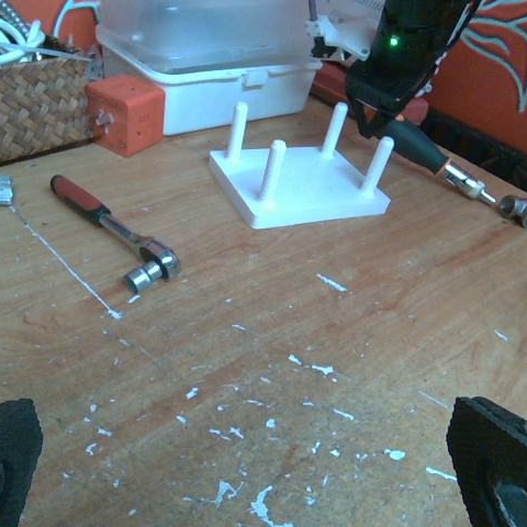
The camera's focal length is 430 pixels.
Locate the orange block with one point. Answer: 125,113
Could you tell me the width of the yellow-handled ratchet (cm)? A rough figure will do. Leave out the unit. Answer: not in the image
